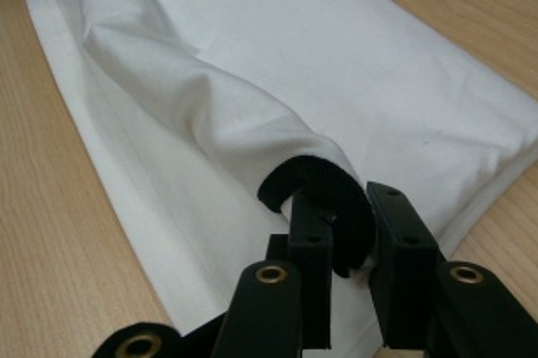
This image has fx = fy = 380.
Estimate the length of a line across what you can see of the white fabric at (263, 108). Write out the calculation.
True size ≈ 19.6 cm
Opposite edges: (93, 159), (460, 50)
Size in pixels = √((460 - 93)² + (159 - 50)²) = 383 px
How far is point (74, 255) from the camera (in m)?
0.150
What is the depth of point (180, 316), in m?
0.118
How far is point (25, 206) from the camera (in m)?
0.164
